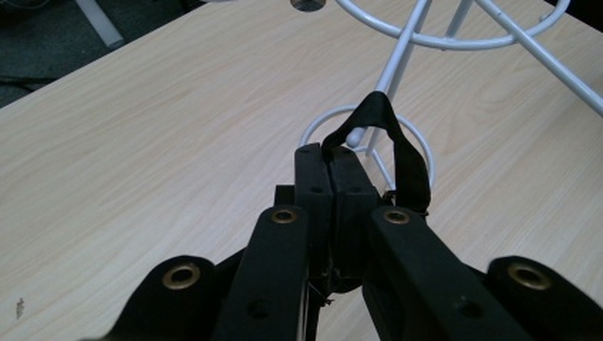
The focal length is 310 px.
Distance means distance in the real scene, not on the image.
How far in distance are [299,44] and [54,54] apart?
51.79 inches

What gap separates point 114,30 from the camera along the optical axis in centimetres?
122.2

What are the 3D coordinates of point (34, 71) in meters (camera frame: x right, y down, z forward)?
(-1.027, -0.382, 1.179)

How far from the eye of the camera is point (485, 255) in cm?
28.1

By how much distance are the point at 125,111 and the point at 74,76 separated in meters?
0.09

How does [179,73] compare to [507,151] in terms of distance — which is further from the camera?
[179,73]

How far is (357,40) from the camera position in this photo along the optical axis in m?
0.40

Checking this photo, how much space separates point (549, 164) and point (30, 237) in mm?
517

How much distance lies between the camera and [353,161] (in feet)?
0.35

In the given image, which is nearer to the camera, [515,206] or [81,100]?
[515,206]

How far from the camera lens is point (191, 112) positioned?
343mm

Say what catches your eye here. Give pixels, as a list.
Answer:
- strap (411,171)

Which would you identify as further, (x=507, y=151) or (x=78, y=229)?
(x=507, y=151)

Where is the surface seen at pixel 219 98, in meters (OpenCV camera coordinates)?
(-0.094, -0.082, 0.352)

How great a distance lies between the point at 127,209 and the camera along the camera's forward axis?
29.5 cm

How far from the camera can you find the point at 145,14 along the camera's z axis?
1.32m

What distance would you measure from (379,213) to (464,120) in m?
0.32

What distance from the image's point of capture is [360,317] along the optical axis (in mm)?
257
